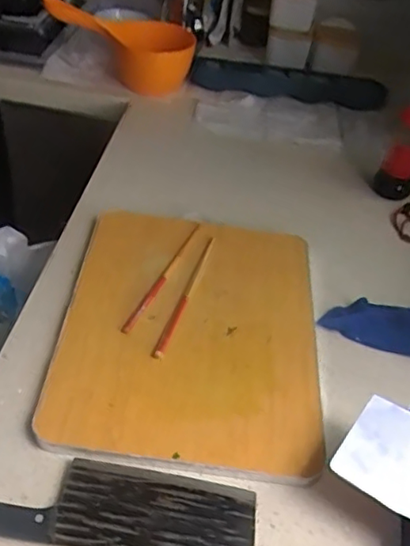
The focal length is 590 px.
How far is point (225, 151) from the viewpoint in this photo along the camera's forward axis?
3.615 ft

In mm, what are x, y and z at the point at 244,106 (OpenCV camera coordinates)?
(73, -312, 1157)

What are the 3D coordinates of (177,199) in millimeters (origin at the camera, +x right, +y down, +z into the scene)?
(-51, -135, 1112)

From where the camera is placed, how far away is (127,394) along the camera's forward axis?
62.0cm

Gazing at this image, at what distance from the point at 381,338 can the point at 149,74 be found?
67.8 centimetres

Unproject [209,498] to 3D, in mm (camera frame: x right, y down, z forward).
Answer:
(4, 217, 552)

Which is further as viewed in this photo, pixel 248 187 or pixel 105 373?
pixel 248 187

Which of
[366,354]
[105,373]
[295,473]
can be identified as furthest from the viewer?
[366,354]

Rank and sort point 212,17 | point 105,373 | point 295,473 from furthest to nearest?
point 212,17 > point 105,373 > point 295,473

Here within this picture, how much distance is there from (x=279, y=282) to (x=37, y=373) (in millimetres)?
326

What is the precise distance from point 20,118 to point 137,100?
11.03 inches

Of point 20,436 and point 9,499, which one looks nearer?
point 9,499

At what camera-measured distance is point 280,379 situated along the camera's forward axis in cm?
66.2

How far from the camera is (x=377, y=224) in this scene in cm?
98.2

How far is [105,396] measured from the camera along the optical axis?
61.5cm

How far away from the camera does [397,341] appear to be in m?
0.738

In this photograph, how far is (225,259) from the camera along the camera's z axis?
797mm

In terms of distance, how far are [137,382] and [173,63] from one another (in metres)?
0.734

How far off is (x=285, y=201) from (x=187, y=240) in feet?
1.025

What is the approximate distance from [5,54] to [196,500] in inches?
41.51

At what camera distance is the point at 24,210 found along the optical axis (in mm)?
1540

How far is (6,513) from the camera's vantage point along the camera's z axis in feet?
1.638

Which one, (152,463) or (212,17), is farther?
(212,17)
